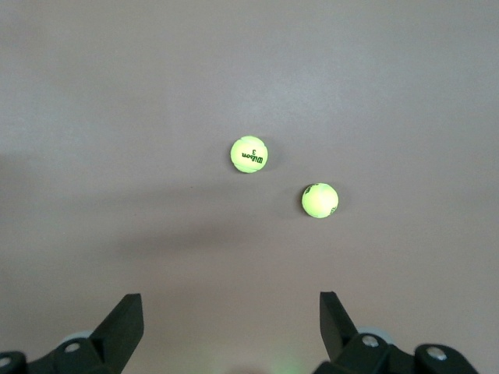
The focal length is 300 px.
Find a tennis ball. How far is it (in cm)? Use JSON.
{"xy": [248, 152], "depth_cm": 54.1}
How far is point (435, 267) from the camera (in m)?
0.66
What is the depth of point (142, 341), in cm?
66.9
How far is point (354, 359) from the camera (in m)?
0.10
